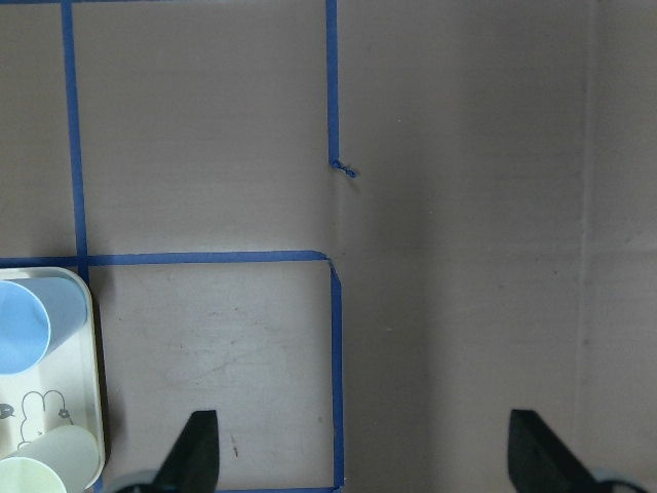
To grasp the cup at pixel (x=28, y=329), the jaws have to slide left.
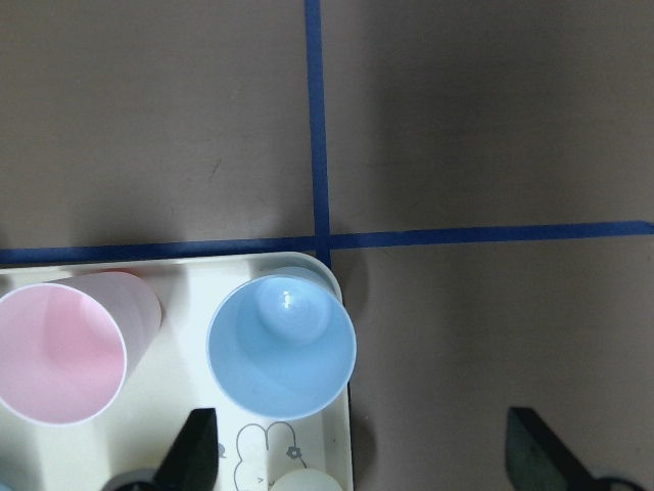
To grasp the cup at pixel (x=76, y=335), the jaws have to slide left.
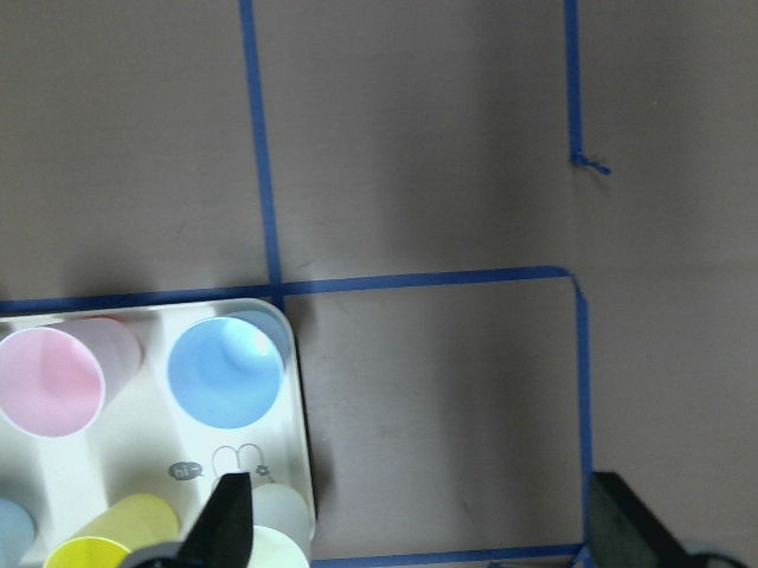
To grasp the yellow cup, the jaws have to slide left.
